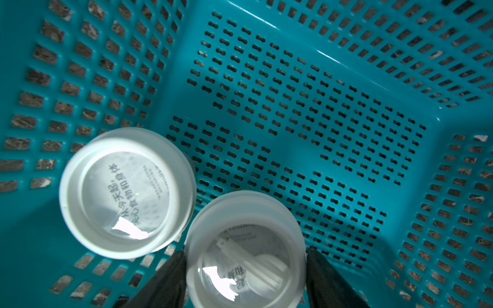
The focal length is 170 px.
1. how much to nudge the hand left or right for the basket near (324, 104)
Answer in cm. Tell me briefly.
Best guess: 8.1 centimeters right.
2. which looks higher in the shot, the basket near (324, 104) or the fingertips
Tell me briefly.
In the shot, the basket near (324, 104) appears higher than the fingertips.
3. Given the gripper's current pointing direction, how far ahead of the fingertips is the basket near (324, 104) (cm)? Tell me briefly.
Approx. 12.1 centimeters.
